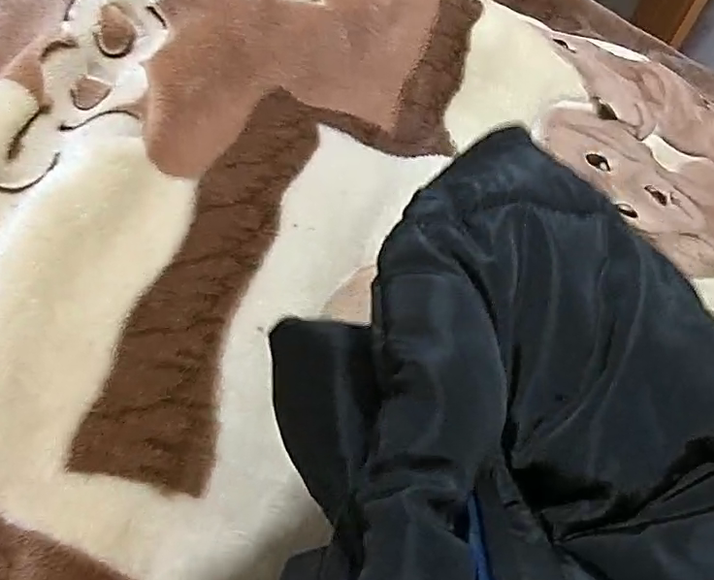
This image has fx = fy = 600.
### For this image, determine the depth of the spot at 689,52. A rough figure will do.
~240 cm

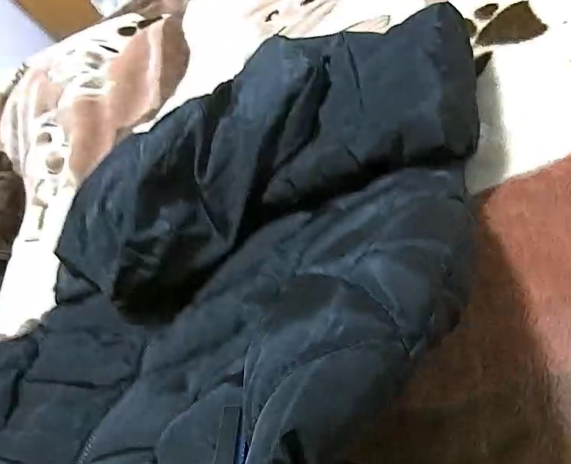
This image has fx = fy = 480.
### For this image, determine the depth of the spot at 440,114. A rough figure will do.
~28 cm

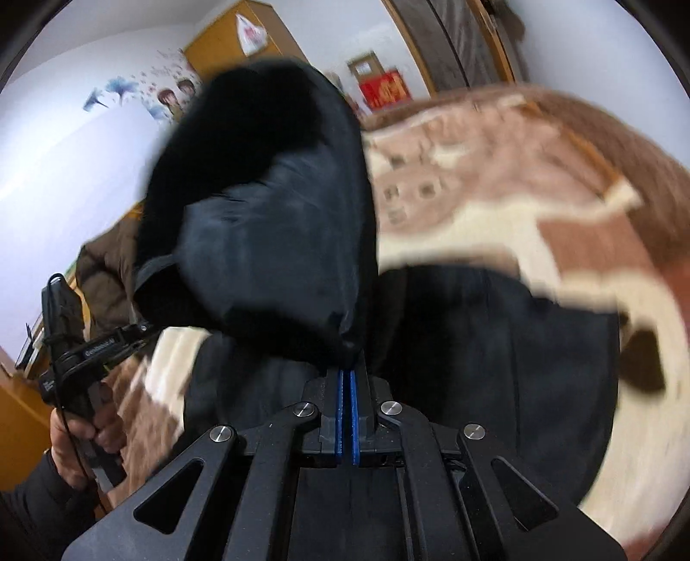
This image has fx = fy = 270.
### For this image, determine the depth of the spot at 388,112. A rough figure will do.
~80 cm

